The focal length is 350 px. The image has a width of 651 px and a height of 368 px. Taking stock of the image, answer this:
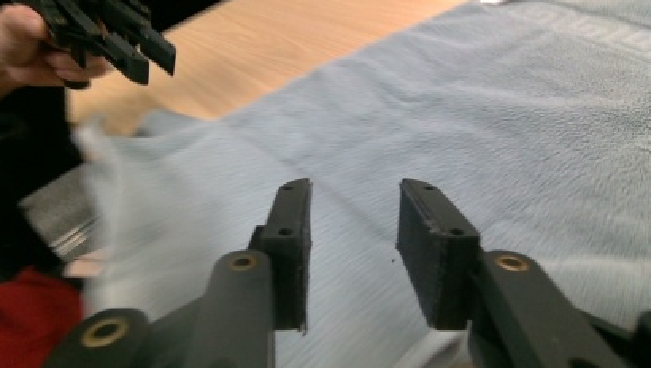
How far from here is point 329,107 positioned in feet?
1.048

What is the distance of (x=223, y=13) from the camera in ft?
1.803

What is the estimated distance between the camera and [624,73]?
0.258 metres

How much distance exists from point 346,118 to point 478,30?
0.169m

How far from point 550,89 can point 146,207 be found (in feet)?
1.113

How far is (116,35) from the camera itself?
26.4 centimetres

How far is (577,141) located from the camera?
23.0cm

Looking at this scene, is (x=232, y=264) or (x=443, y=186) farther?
(x=443, y=186)

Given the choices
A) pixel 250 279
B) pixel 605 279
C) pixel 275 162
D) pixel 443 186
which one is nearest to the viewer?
pixel 250 279

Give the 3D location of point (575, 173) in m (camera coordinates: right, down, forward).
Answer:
(0.156, -0.006, 0.214)

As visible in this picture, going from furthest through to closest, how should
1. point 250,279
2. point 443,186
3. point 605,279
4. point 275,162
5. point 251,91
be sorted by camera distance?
point 251,91, point 275,162, point 443,186, point 605,279, point 250,279

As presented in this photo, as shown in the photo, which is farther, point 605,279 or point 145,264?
point 145,264

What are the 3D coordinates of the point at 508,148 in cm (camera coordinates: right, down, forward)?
(12.7, -2.5, 23.9)

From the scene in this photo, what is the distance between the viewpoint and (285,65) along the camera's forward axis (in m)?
0.391

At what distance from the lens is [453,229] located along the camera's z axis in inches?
3.01

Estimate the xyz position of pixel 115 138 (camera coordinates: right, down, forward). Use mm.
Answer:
(-228, -49, 370)

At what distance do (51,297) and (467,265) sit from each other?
1.220ft

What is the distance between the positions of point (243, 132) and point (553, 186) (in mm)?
252

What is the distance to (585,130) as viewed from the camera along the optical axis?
234 millimetres

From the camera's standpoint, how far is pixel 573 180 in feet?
0.694

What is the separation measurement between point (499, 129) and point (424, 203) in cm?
19.8

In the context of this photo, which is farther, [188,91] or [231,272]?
[188,91]

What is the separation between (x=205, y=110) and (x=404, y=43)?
8.75 inches
